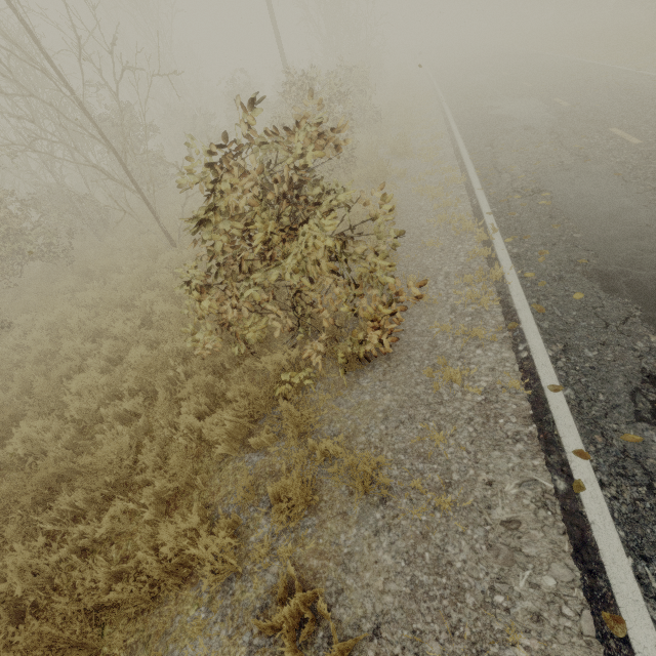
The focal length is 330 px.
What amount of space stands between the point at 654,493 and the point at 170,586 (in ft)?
14.8

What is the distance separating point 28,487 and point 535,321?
690cm

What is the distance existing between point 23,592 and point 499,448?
5284 mm

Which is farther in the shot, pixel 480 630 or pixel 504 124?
pixel 504 124

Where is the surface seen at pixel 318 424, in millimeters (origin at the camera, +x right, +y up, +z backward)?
(-119, -1180, -3994)

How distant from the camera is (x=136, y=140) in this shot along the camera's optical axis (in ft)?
43.2

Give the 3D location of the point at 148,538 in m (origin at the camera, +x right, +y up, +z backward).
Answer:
(-2.07, -2.43, -3.78)

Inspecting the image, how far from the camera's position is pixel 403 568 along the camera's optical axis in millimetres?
2924

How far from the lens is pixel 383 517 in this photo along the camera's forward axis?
327cm

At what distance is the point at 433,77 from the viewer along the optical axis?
25562 mm

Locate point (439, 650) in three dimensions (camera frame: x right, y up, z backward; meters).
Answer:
(0.85, -2.45, -2.50)

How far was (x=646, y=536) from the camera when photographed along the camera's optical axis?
258 centimetres

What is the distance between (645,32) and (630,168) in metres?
20.7

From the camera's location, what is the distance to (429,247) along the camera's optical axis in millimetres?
6934

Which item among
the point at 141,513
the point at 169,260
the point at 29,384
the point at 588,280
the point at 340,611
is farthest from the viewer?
the point at 169,260

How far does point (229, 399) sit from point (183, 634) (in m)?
2.58

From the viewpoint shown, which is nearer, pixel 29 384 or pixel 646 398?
pixel 646 398

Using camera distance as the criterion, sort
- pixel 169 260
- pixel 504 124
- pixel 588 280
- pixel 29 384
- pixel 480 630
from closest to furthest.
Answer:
pixel 480 630 < pixel 588 280 < pixel 29 384 < pixel 169 260 < pixel 504 124

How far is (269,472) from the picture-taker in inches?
155

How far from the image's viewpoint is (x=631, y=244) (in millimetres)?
5148

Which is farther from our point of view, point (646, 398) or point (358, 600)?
point (646, 398)

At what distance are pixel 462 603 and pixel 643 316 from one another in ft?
13.1
